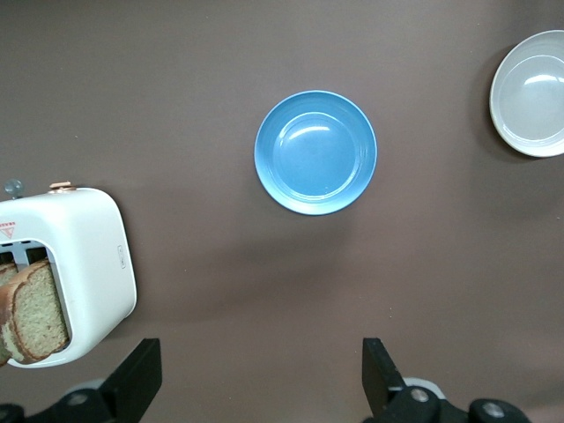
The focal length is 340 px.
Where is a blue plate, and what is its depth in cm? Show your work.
Location: (315, 150)
Edge pixels: (315, 91), (315, 214)
Span in pixels = 214 - 91 = 123 px
True span ≈ 19.9 cm
Depth = focal length · true span / span in pixels = 340 · 19.9 / 123 = 55.0 cm
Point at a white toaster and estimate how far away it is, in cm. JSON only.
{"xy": [69, 225], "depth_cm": 43.4}
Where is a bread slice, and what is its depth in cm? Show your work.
Location: (32, 321)
Edge pixels: (18, 273), (41, 358)
Span in pixels = √((41 - 18)² + (358 - 273)²) = 88 px
True span ≈ 10.3 cm
Depth = focal length · true span / span in pixels = 340 · 10.3 / 88 = 39.8 cm
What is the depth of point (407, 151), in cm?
58.3
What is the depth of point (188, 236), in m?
0.592
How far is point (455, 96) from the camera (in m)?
0.570
